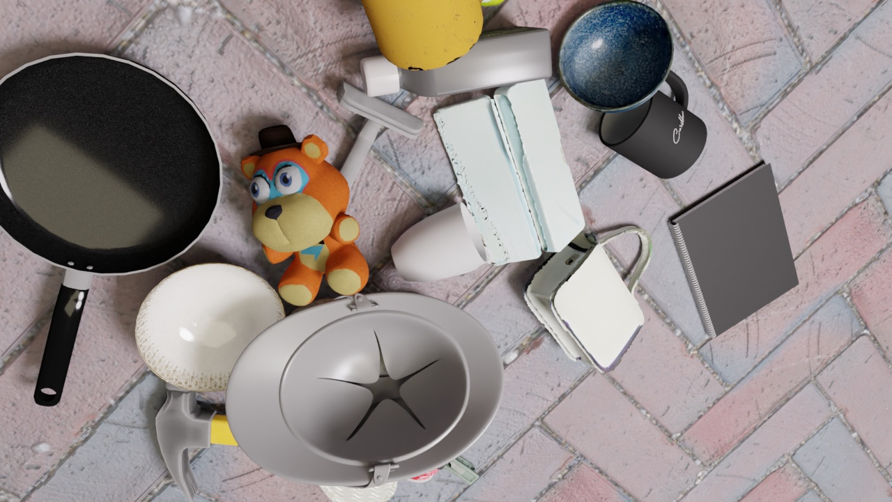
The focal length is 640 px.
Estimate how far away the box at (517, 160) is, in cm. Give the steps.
Edges: (486, 96), (537, 258)
Real size ≈ 18.8 cm
Size in pixels = sqrt((537 - 486)^2 + (258 - 96)^2) = 170 px
Depth = focal length * real size / size in pixels = 640 * 18.8 / 170 = 70.8 cm
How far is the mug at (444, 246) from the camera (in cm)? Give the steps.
Edges: (396, 269), (479, 231)
Real size ≈ 10.1 cm
Size in pixels = sqrt((479 - 396)^2 + (269 - 231)^2) = 91 px
Depth = focal length * real size / size in pixels = 640 * 10.1 / 91 = 71.0 cm
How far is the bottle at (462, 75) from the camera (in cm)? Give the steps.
Edges: (364, 84), (551, 50)
Real size ≈ 18.4 cm
Size in pixels = sqrt((551 - 364)^2 + (84 - 50)^2) = 190 px
Depth = focal length * real size / size in pixels = 640 * 18.4 / 190 = 62.0 cm
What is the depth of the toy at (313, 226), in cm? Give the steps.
Edges: (267, 127), (311, 302)
Real size ≈ 17.7 cm
Size in pixels = sqrt((311 - 267)^2 + (302 - 127)^2) = 180 px
Depth = focal length * real size / size in pixels = 640 * 17.7 / 180 = 62.9 cm
